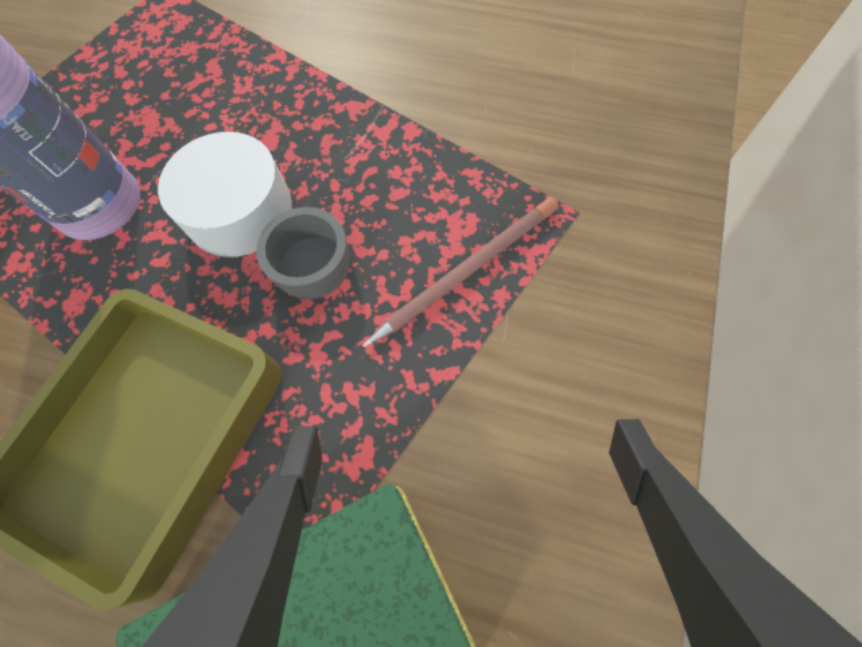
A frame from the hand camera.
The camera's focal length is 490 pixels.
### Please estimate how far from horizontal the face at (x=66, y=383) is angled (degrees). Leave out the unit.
89

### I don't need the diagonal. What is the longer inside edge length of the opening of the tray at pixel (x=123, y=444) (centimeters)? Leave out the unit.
9.6

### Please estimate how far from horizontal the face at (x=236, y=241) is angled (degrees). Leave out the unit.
90

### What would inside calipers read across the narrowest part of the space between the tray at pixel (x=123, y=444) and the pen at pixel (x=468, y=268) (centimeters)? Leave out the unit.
3.8

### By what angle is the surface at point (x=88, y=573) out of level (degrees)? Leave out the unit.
89

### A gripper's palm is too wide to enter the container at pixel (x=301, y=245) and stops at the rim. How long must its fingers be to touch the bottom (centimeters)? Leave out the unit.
1.7

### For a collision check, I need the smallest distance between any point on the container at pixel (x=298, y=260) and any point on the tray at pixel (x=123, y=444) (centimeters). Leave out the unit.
2.9

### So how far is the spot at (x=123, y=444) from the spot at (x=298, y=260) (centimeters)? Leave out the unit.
10.9

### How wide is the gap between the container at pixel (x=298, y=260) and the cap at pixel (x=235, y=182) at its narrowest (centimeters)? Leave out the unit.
0.6

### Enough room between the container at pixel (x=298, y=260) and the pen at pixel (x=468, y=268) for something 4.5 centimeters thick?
no

